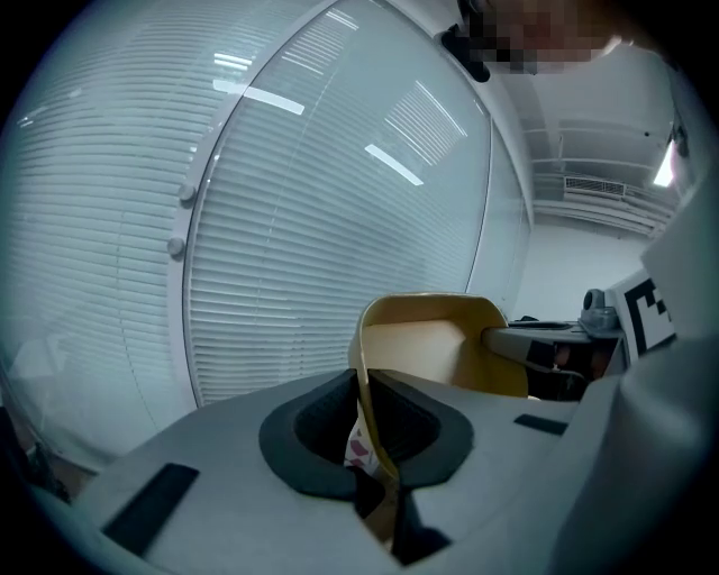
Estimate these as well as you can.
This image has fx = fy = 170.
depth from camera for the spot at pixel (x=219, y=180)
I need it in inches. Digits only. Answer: 8.8
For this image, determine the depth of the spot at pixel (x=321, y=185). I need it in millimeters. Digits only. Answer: 332
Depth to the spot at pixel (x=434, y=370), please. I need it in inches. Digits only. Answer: 5.4
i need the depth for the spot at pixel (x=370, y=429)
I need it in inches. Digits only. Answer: 3.3
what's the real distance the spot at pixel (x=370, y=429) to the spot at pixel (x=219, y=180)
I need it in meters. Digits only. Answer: 0.406
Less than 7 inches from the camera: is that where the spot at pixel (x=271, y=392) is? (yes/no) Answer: yes
